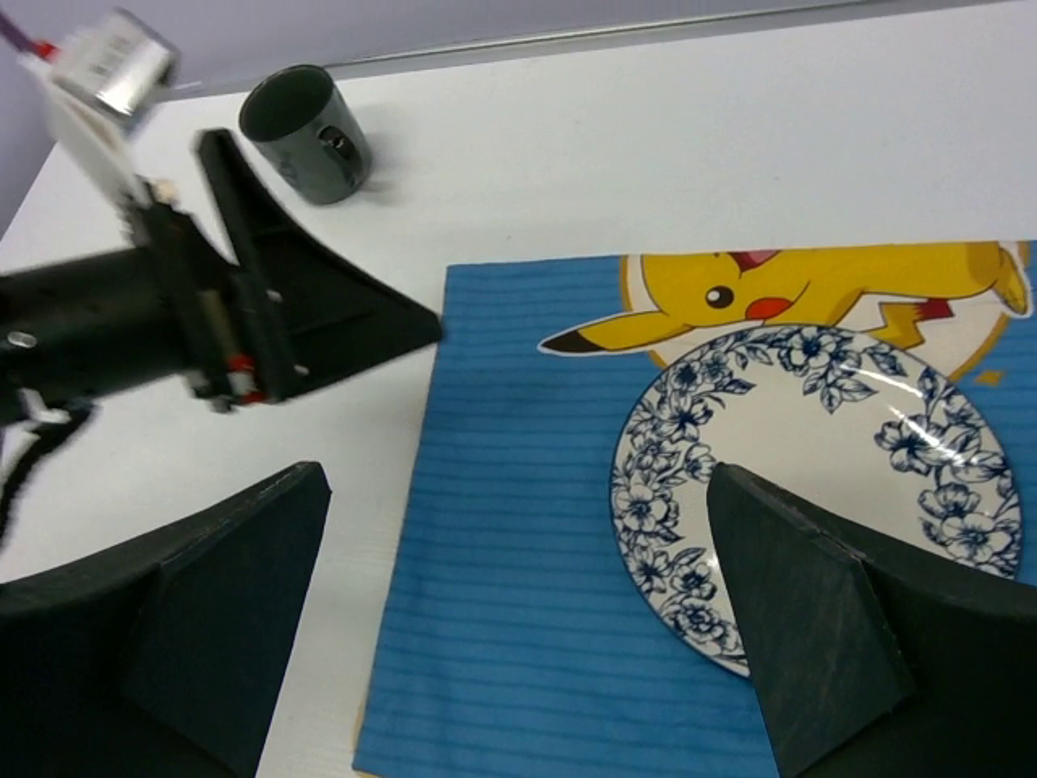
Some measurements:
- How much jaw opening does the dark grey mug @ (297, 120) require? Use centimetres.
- Roughly 8.1 cm
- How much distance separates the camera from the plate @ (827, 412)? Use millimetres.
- Roughly 388 mm
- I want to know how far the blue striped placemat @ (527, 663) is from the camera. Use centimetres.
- Roughly 37.4 cm
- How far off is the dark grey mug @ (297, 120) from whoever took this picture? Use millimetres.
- Roughly 569 mm
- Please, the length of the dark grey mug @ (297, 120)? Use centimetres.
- Roughly 11.8 cm
